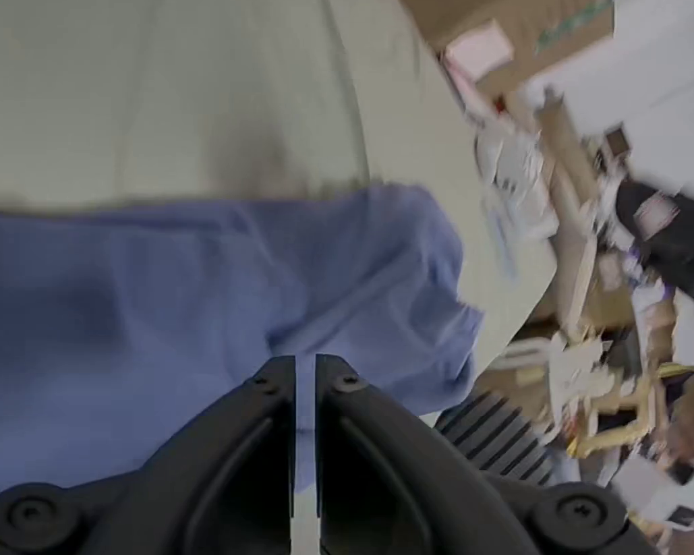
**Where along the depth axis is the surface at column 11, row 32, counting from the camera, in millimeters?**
121 millimetres

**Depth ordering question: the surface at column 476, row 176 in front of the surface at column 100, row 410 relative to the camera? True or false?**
false

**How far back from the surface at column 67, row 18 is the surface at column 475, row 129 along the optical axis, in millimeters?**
644 millimetres

